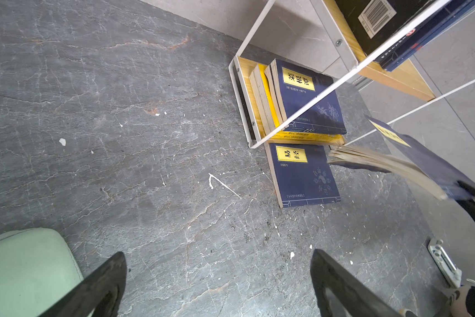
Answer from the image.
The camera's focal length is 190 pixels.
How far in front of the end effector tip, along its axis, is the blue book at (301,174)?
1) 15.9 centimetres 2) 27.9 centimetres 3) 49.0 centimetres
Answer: 2)
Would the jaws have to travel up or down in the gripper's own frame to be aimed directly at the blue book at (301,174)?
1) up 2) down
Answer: 2)
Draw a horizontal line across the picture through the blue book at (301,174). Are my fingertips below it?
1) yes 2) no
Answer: 1)
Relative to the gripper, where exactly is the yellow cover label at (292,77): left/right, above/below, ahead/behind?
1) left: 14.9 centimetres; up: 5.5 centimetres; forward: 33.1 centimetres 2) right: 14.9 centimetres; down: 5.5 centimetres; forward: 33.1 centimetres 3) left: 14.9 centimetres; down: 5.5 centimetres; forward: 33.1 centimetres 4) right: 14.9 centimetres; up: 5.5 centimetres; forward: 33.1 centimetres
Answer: 4)
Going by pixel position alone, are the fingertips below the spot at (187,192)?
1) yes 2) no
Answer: 1)
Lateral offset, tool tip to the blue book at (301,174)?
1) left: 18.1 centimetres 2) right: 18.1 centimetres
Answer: 2)
